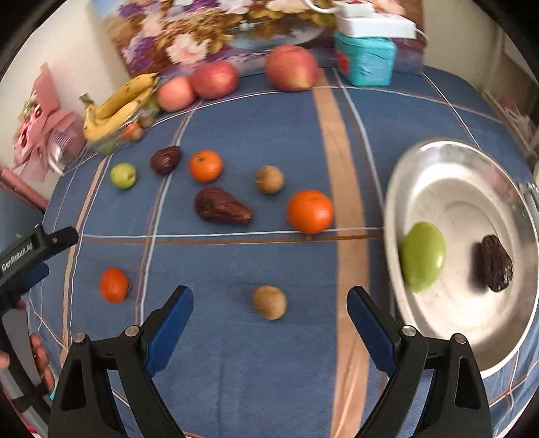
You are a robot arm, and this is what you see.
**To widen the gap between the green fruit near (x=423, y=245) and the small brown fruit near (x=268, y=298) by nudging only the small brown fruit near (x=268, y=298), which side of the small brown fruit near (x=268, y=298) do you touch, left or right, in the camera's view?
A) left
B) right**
B)

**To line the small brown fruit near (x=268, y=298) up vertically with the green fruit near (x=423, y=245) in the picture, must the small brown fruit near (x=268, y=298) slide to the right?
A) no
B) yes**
B)

